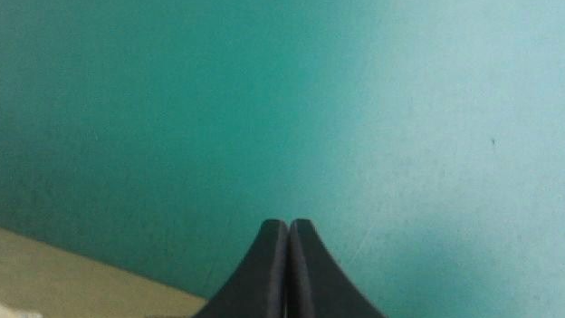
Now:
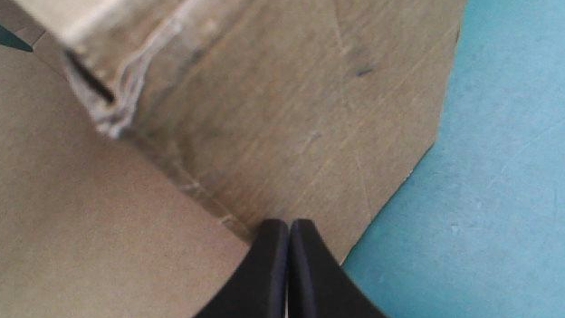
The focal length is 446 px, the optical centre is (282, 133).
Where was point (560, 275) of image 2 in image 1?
out of view
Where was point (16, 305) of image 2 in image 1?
out of view
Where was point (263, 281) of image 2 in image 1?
on the gripper
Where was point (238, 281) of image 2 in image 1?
on the gripper
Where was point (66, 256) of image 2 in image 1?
out of view
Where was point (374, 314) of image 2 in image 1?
on the gripper
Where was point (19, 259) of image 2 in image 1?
out of view
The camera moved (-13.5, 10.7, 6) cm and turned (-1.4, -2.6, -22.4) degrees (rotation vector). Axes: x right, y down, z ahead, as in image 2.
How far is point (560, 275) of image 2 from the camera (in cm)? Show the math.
Same point in image 1: out of view, so can't triangulate
Depth by eye ≈ 19.9 cm
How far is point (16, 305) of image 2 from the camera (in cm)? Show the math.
Same point in image 1: out of view, so can't triangulate
Depth by eye ≈ 29.9 cm
